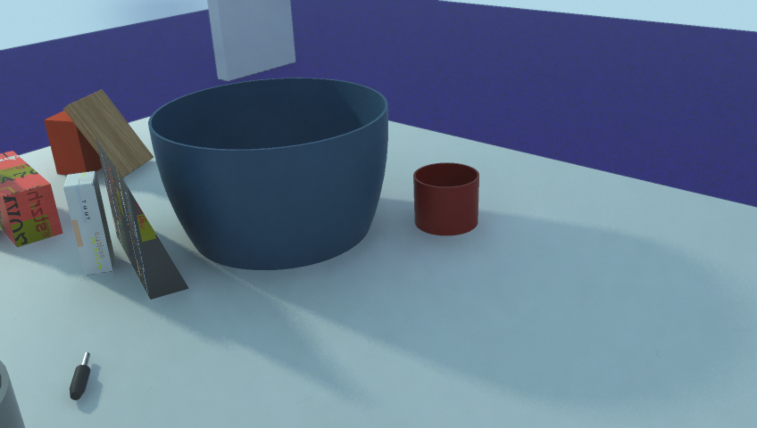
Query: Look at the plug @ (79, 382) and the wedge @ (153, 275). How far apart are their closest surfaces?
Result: 77 mm
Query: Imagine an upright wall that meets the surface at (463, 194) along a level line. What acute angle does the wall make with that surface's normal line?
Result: 90 deg
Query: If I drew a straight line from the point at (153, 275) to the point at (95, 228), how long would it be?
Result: 72 mm
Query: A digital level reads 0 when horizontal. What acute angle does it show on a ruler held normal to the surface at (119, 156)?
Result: 33 deg
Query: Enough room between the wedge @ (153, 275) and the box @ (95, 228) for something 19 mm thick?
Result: nope
